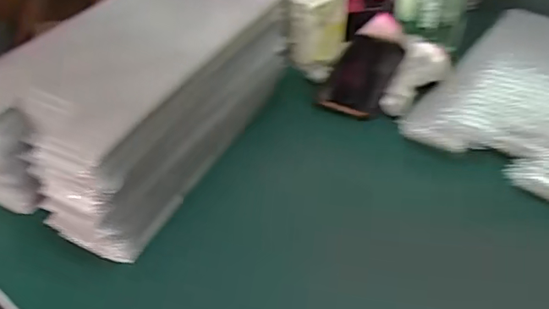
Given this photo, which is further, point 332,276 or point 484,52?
point 484,52

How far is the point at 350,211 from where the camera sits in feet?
1.976

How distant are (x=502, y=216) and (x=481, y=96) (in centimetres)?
14.5

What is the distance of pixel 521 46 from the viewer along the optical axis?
2.347 feet

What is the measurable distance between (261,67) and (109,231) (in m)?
0.284

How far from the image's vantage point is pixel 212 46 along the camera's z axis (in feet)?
1.844

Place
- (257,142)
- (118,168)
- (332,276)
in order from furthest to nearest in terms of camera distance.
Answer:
(257,142)
(332,276)
(118,168)

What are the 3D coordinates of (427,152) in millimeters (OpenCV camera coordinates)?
(175, -2, 623)

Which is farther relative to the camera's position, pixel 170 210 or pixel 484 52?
pixel 484 52

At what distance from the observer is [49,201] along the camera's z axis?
1.599 ft

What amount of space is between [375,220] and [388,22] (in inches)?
12.07

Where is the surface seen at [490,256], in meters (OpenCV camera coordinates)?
(0.220, 0.105, 0.562)

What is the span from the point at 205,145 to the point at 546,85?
0.395 m

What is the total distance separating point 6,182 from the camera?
539mm

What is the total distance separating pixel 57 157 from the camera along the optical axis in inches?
18.08

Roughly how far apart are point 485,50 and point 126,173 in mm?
506

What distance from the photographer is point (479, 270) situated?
0.561 m

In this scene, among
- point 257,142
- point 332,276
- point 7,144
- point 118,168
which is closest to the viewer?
point 118,168

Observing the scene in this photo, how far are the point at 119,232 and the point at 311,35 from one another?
0.386m

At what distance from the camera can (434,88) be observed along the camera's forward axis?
68.8 centimetres

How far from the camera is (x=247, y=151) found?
2.118ft

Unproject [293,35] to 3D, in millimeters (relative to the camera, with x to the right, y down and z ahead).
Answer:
(26, -161, 715)

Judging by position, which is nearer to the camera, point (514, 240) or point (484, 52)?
point (514, 240)
